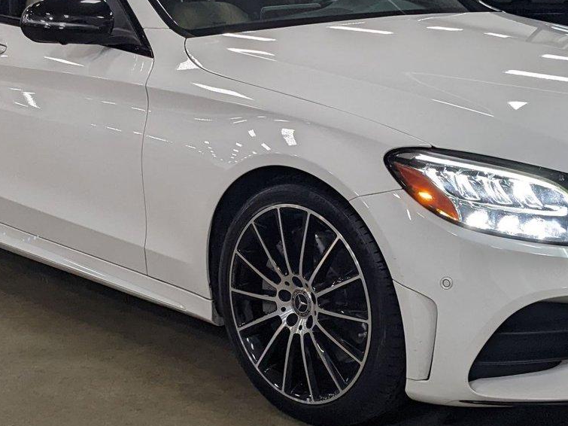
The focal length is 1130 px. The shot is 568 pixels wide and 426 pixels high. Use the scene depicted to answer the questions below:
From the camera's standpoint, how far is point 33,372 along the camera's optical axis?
3.45 metres

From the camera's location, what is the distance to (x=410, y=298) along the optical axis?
2.62 metres

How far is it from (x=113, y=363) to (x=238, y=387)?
1.47ft

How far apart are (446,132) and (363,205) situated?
0.85ft

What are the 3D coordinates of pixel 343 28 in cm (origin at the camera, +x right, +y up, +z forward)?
(18, 55, 337)

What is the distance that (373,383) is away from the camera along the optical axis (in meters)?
2.77

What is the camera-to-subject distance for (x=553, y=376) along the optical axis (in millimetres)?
2611

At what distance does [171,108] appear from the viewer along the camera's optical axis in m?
3.15

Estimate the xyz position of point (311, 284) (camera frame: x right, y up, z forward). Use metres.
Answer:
(0.07, -0.18, 2.88)

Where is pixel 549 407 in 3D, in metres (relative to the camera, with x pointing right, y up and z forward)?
(0.72, -0.53, 3.03)

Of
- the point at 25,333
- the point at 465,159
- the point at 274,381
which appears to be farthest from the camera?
the point at 25,333

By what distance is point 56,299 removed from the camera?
4131mm

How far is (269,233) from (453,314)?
0.59m

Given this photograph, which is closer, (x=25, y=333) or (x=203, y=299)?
(x=203, y=299)

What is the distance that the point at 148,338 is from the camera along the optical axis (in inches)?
147

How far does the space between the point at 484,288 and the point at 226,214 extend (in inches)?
32.7

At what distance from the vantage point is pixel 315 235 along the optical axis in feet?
9.33

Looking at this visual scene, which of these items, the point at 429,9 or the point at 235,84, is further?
the point at 429,9

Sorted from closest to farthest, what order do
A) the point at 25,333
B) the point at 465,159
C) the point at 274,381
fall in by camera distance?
the point at 465,159 < the point at 274,381 < the point at 25,333

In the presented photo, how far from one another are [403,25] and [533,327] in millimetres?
1234

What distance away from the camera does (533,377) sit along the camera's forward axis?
2.62 metres

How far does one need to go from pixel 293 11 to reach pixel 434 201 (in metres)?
1.15

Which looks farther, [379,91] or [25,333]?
[25,333]
